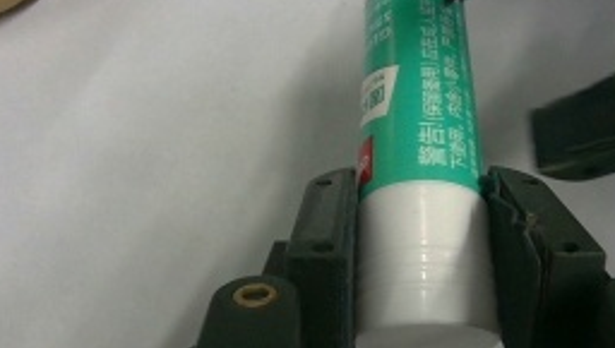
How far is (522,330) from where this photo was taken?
68 millimetres

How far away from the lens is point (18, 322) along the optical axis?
0.144 meters

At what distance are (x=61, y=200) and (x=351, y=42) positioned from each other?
10.2 cm

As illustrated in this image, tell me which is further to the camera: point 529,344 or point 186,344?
point 186,344

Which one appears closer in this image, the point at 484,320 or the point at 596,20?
the point at 484,320

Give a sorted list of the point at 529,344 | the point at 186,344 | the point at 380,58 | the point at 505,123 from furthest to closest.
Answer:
1. the point at 505,123
2. the point at 186,344
3. the point at 380,58
4. the point at 529,344

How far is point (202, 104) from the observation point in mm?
169

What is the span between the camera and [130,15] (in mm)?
181

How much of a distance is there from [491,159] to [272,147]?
0.070 metres

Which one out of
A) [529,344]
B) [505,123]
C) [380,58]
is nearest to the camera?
[529,344]

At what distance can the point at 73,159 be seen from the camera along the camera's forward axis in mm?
162

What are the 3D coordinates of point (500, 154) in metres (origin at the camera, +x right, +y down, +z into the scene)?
(0.063, -0.006, 0.164)

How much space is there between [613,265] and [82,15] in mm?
187

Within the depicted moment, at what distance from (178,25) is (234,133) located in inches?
1.73

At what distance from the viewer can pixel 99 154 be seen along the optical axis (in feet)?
0.533

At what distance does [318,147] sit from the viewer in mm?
164

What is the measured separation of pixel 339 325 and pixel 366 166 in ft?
0.093

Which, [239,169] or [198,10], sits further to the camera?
[198,10]

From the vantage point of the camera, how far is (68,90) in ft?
0.559

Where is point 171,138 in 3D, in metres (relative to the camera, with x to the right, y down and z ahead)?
(-0.040, -0.011, 0.165)

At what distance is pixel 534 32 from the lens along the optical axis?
18.1 centimetres

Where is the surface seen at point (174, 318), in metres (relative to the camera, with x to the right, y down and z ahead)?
(-0.035, 0.039, 0.144)

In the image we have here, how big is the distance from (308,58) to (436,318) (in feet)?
0.402
